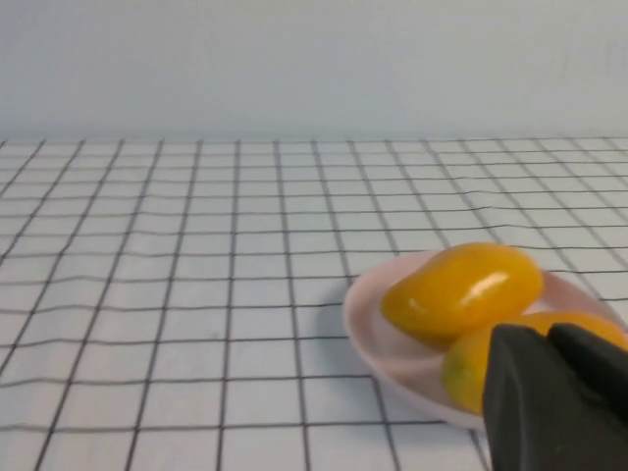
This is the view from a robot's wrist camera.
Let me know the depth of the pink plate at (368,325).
Close to 42.2cm.

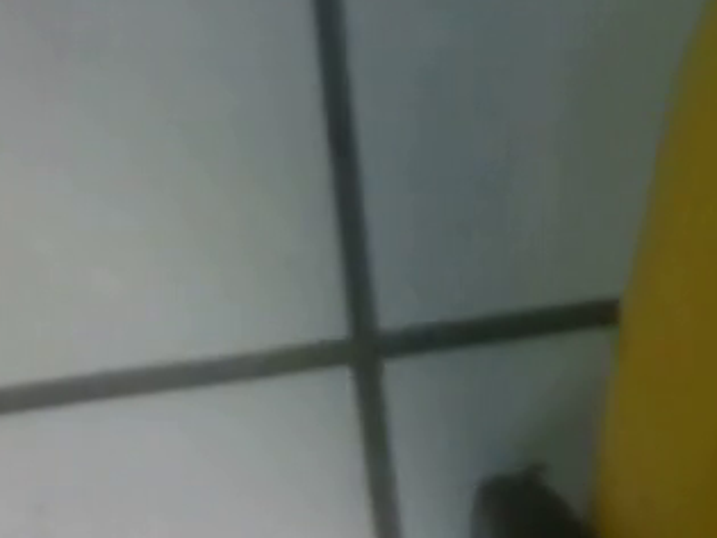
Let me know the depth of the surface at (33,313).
Close to 12.1cm.

